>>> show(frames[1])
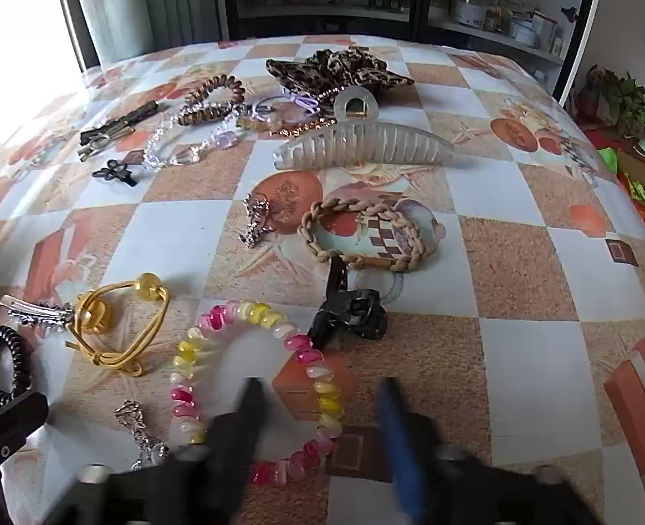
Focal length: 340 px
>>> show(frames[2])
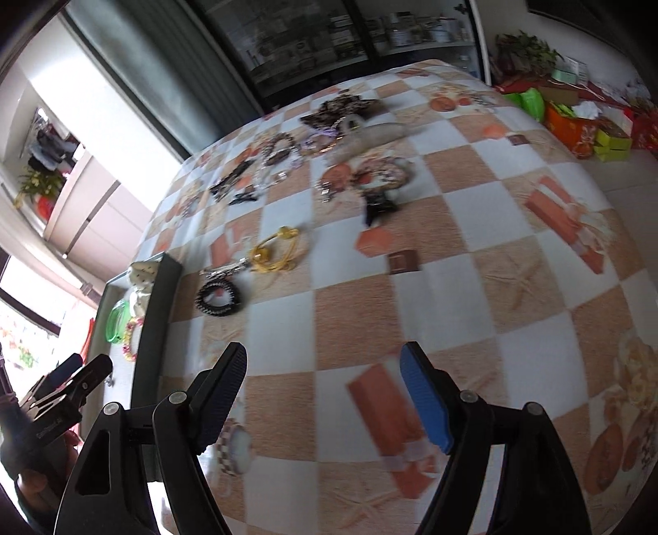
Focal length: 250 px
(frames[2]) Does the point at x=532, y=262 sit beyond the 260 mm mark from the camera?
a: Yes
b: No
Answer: b
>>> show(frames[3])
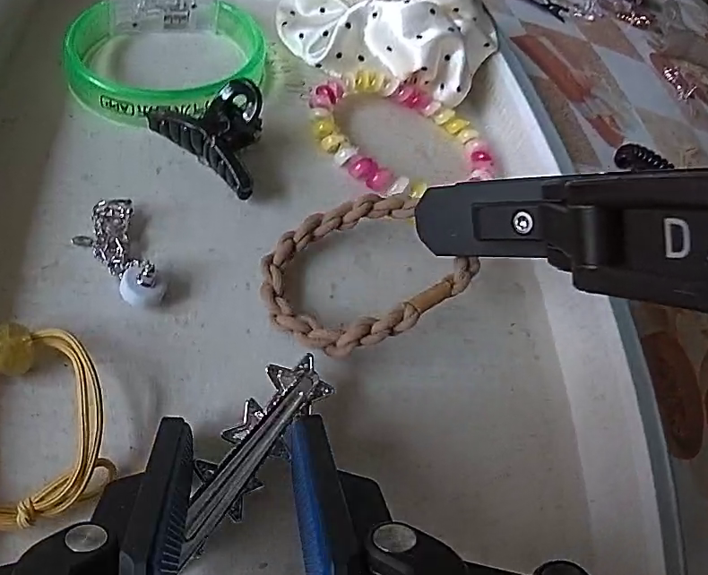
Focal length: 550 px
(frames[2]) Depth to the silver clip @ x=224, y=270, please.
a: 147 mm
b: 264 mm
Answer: b
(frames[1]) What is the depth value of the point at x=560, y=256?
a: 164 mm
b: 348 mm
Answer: a
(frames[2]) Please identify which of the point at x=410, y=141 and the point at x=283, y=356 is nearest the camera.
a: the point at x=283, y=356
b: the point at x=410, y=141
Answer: a
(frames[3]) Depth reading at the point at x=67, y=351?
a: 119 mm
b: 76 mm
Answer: a
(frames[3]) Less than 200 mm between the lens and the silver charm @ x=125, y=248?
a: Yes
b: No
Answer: a
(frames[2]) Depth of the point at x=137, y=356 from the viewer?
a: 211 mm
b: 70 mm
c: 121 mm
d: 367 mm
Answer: a
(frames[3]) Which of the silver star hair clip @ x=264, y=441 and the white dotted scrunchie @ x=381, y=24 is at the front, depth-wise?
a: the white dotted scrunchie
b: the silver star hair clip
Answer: b
